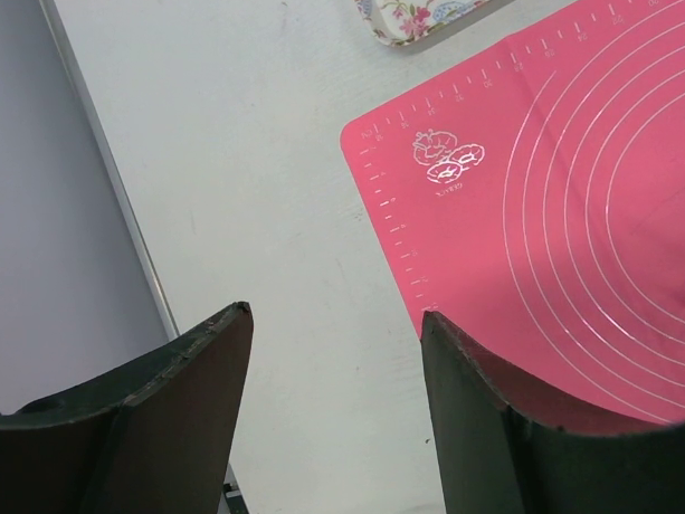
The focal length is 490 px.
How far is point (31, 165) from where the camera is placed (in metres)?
0.403

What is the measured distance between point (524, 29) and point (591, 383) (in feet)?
0.733

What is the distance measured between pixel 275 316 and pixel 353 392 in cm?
8.4

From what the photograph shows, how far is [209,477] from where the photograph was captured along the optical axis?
0.360 ft

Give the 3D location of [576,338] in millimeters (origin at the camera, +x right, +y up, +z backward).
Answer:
(147, -51, -300)

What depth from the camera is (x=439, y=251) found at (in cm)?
32.6

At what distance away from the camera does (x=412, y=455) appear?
348 millimetres

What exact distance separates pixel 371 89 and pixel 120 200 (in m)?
0.245

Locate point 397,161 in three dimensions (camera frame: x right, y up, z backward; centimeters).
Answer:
(3.7, 6.5, -33.1)

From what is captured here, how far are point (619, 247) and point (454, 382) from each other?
9.33 inches

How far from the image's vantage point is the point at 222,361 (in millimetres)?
119

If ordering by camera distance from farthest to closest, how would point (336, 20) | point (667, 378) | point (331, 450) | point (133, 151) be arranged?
point (133, 151), point (331, 450), point (336, 20), point (667, 378)

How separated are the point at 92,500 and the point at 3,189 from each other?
0.398 meters

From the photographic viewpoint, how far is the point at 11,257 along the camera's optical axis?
0.363 m

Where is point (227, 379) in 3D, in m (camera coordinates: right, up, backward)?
(-0.030, -0.031, -0.124)

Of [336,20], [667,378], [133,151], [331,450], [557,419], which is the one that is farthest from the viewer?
[133,151]

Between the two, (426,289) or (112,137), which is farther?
(112,137)

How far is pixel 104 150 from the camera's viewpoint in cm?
42.7

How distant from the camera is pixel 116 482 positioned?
67 millimetres

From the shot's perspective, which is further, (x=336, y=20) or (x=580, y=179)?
(x=336, y=20)

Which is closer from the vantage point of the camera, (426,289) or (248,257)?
(426,289)

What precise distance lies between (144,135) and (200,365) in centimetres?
35.6

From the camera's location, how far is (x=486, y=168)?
0.310 m
